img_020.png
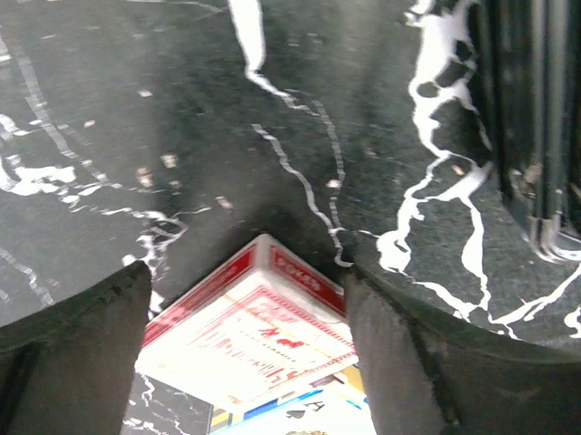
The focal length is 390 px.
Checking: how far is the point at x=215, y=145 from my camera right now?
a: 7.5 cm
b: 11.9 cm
b: 11.9 cm
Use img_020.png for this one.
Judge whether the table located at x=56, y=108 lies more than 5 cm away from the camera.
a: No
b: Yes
b: Yes
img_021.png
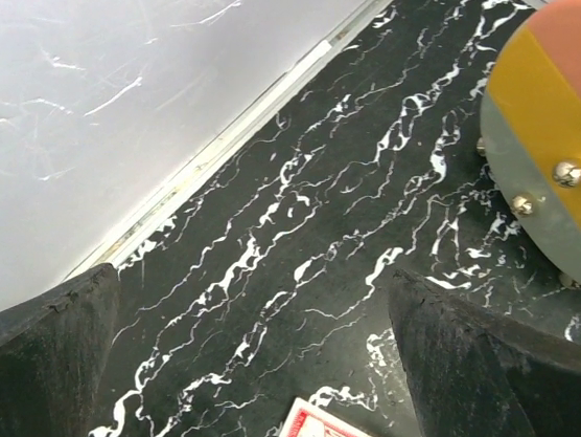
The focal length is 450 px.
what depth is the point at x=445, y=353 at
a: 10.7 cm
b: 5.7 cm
a: 10.7 cm
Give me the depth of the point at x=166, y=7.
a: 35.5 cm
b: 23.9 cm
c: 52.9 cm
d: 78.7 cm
a: 35.5 cm
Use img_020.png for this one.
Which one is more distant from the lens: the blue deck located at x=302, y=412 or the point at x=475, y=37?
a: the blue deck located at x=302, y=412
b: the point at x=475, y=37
a: the blue deck located at x=302, y=412
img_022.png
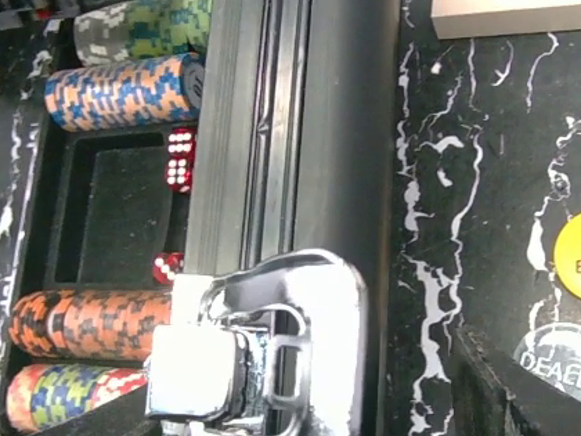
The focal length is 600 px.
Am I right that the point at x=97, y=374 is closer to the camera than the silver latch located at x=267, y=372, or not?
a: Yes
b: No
b: No
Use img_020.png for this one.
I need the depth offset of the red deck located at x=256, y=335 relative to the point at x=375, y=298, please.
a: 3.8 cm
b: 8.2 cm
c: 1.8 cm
a: 3.8 cm
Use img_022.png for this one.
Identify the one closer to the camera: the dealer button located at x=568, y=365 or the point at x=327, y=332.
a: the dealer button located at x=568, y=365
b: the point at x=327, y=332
b: the point at x=327, y=332
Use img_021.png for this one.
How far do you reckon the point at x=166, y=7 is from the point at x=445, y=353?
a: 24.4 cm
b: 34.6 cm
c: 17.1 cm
b: 34.6 cm
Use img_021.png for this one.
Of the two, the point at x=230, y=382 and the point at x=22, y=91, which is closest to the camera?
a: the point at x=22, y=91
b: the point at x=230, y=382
a: the point at x=22, y=91
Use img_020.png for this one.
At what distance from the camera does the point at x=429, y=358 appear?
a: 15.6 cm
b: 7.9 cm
b: 7.9 cm
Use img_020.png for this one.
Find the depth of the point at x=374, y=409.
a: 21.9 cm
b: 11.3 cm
b: 11.3 cm
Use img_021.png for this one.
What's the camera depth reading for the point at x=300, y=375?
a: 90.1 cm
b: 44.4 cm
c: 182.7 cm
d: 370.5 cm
b: 44.4 cm
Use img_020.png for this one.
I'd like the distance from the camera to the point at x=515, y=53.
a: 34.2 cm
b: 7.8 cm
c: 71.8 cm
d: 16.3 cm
b: 7.8 cm
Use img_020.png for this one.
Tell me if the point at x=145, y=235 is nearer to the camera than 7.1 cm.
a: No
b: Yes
a: No
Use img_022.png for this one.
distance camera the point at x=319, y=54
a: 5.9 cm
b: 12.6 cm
b: 12.6 cm
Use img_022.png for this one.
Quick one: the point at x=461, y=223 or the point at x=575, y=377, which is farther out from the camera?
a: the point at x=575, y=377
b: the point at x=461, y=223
b: the point at x=461, y=223
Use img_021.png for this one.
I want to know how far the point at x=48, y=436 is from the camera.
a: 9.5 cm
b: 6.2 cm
a: 9.5 cm
